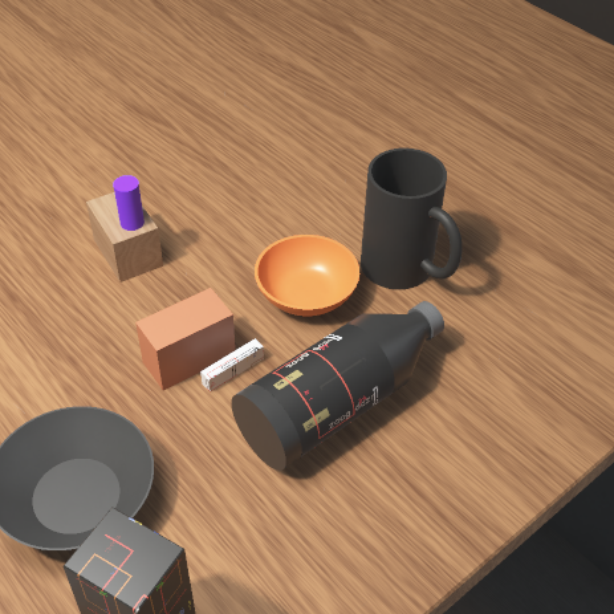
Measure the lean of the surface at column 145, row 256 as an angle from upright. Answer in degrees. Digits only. 0
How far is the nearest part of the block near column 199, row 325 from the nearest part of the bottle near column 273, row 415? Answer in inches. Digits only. 2.4
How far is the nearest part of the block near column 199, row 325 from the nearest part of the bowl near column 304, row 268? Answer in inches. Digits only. 1.7
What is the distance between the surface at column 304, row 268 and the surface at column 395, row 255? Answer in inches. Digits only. 3.5
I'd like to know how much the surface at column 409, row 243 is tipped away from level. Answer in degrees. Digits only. 90
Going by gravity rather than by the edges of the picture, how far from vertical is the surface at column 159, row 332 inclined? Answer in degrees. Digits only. 90
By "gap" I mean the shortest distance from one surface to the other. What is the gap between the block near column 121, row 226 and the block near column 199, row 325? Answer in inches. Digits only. 3.6
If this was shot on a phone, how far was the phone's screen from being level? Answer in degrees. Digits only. 43
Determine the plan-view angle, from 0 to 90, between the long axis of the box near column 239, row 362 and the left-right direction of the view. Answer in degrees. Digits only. 40
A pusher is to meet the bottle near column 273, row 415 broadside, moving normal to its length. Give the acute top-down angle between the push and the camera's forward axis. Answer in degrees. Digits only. 40
